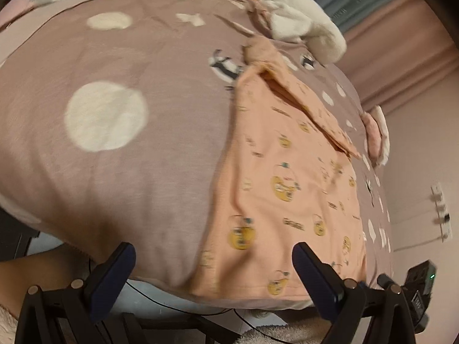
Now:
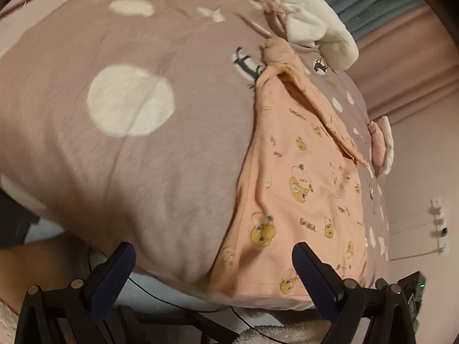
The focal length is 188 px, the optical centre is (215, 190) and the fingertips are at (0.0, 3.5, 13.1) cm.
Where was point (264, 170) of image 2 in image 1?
[240, 172]
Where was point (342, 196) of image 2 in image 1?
[333, 191]
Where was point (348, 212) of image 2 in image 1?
[341, 207]
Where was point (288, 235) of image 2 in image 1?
[271, 236]
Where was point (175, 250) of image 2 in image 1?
[155, 256]
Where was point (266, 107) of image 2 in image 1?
[243, 108]
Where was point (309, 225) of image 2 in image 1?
[294, 224]
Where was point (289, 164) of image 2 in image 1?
[270, 163]
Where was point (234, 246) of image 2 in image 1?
[213, 250]
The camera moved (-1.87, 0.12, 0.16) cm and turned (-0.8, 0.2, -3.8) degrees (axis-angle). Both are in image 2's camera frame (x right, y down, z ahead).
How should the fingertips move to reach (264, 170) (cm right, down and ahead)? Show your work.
Same point in image 1: (240, 172)
Lens distortion: small
With the camera's turn undone = (240, 172) rotated by (0.8, -0.2, 3.8) degrees = (241, 171)
Shift in x = 241 - 264 = -23 px
Pixels from centre = 241 - 215 = 26 px
Depth = (focal length * move right - pixels from centre * move ahead) / shift = (188 * (-1.87) - 26 * 0.16) / (-23) = (-351.56 - 4.16) / (-23) = -355.72 / (-23) = 15.5 cm
Right of the camera = (x - centre x) * depth / focal length = (264 - 215) * 15.5 / 188 = 4.0 cm
Down from the camera = (y - centre y) * depth / focal length = (170 - 190) * 15.5 / 188 = -1.6 cm
Offset = (right, down, depth) - fingertips = (4.0, -1.6, 15.5) - (0.0, 3.5, 13.1) = (4.0, -5.1, 2.4) cm
Between the fingers? no
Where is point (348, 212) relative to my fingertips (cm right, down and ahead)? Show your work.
Same point in image 1: (341, 207)
Lens distortion: too large to triangulate
Estimated depth ~ 26.4 cm
Right of the camera ~ 22.8 cm
Down from the camera ~ 3.9 cm
Offset = (right, down, depth) - fingertips = (22.8, 3.9, 26.4) - (0.0, 3.5, 13.1) = (22.8, 0.4, 13.3) cm
Between the fingers? no
